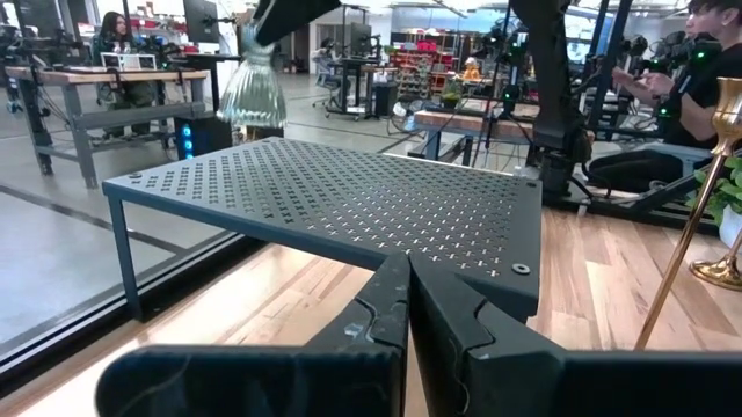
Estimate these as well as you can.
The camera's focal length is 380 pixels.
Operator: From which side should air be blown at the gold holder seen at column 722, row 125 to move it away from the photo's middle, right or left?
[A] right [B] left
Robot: B
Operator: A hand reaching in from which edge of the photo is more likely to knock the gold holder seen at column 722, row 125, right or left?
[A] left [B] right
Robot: B
